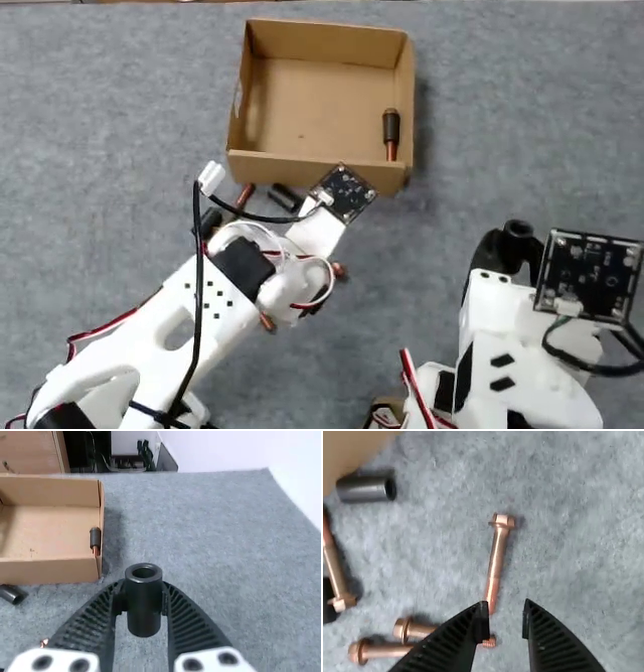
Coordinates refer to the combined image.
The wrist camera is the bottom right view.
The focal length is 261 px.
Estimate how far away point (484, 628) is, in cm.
11.6
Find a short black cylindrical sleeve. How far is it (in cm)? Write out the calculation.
Location: (366, 487)
Endpoints: (336, 489), (395, 489)
Apparent size = 395 - 336 = 59 px
Physical size ~ 4.1 cm
Distance from the camera = focal length * physical size / apparent size = 261 * 4.1 / 59 = 18.1 cm
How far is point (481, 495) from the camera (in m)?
0.193
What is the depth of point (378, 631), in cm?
20.6
